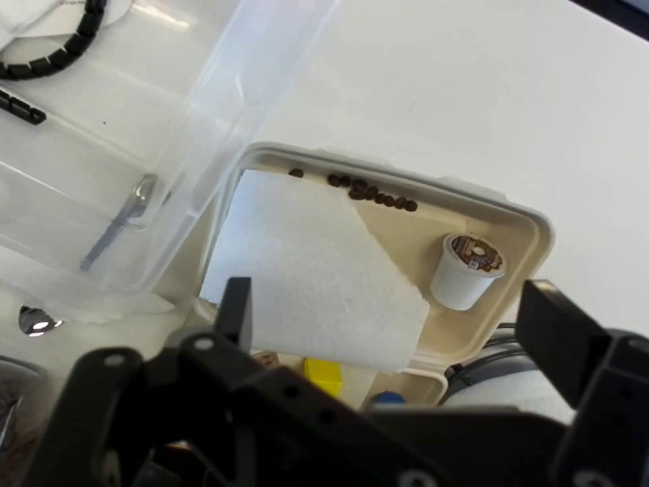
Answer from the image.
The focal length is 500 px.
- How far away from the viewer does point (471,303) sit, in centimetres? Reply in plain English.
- In this image, the depth of point (471,303) is roughly 39.6 centimetres.
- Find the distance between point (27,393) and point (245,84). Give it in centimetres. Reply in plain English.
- The real-world distance between point (27,393) and point (245,84) is approximately 28.8 centimetres.
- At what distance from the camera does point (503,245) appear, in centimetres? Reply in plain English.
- In camera coordinates, point (503,245) has a depth of 39.3 centimetres.
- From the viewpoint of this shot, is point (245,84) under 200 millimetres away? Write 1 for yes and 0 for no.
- 0
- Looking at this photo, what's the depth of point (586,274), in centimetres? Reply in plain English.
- In camera coordinates, point (586,274) has a depth of 45.4 centimetres.
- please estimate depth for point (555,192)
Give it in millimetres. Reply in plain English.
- Point (555,192) lies at roughly 407 millimetres from the camera.
